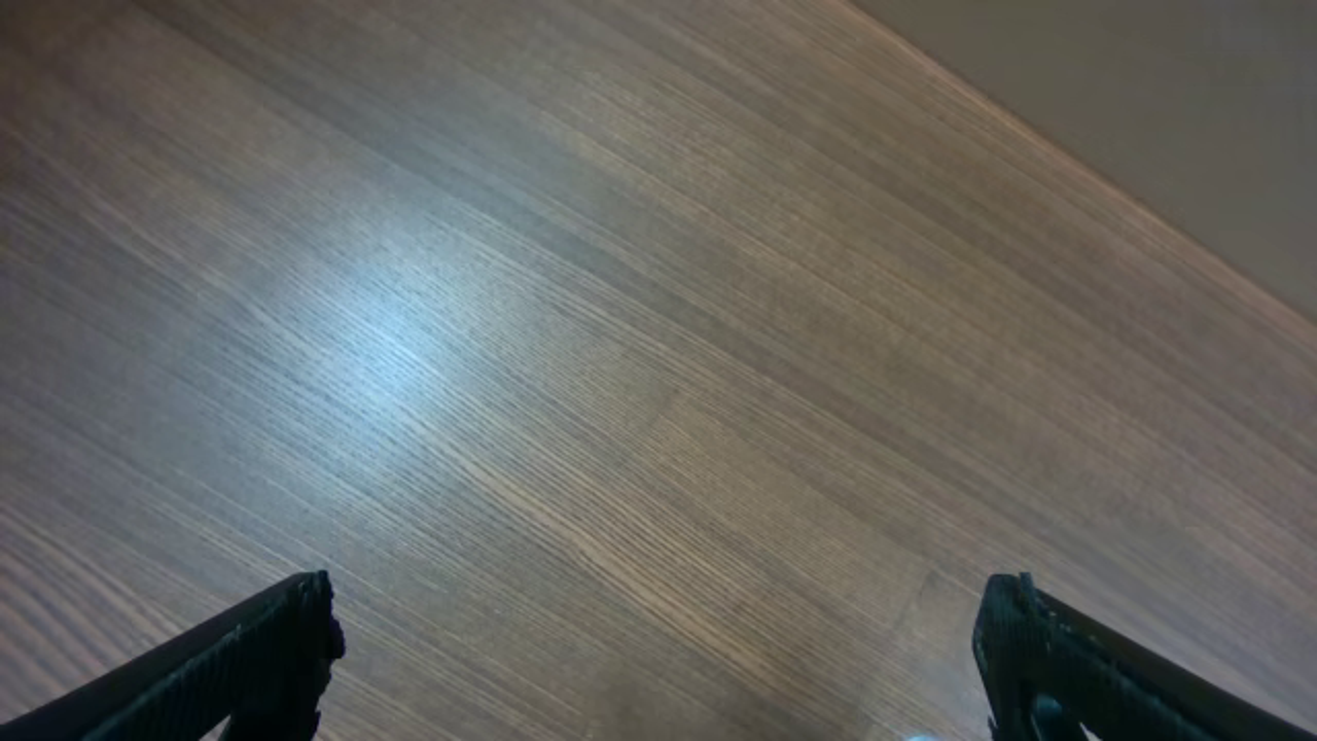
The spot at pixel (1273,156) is 7.1 cm above the work surface.
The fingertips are 24.5 cm off the work surface.
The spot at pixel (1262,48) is 11.1 cm above the work surface.
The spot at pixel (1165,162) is 3.3 cm above the work surface.
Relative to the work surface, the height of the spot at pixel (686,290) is 0.0 cm.
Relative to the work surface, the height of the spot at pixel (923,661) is 0.0 cm.
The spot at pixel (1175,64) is 8.3 cm above the work surface.
